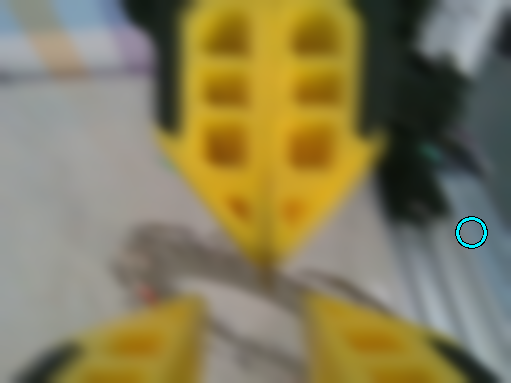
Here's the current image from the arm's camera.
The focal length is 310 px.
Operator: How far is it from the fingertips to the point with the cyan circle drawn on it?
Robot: Around 0.353 m to the point with the cyan circle drawn on it.
